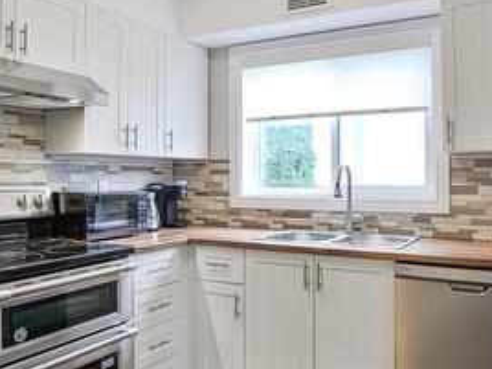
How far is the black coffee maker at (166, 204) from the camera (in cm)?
347.9
